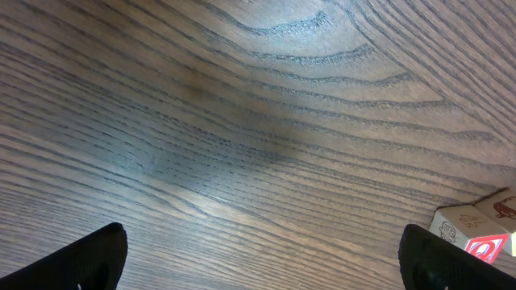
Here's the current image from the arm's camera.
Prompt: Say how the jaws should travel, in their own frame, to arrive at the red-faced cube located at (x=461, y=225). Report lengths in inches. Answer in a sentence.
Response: You'd move 5.7 inches to the right, 2.3 inches down and 2.7 inches forward.

